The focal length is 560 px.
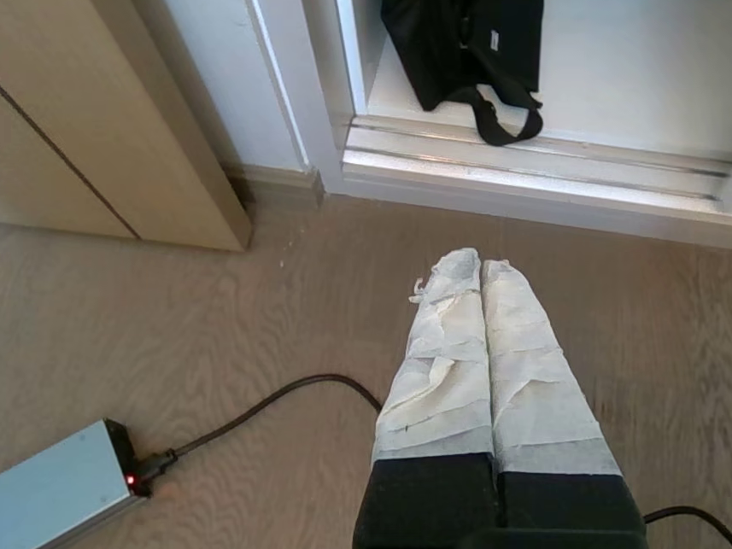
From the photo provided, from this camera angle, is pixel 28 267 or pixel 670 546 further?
pixel 28 267

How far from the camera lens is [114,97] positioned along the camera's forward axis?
0.552 metres

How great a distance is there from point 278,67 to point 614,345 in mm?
557

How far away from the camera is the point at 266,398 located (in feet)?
2.432

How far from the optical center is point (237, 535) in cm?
67.2

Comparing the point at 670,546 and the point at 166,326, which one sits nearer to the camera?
the point at 670,546

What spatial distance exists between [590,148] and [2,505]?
884 millimetres

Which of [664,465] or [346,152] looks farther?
[346,152]

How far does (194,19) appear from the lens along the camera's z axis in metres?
0.596

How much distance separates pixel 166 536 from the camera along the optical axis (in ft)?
2.238

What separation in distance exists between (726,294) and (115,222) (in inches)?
34.19

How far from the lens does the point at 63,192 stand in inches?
29.32

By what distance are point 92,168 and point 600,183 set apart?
65.5cm

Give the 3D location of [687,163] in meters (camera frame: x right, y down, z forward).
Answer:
(0.466, -0.162, 0.758)

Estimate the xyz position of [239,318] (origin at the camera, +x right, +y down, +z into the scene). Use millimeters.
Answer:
(-174, 62, 800)

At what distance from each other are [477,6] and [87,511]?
0.850m

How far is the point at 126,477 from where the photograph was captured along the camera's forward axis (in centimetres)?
67.3

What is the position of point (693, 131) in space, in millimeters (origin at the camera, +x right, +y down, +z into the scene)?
(488, -214, 778)

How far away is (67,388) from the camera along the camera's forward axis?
0.781 m

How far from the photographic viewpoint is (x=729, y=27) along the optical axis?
85.9 cm

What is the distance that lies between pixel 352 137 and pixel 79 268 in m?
0.449
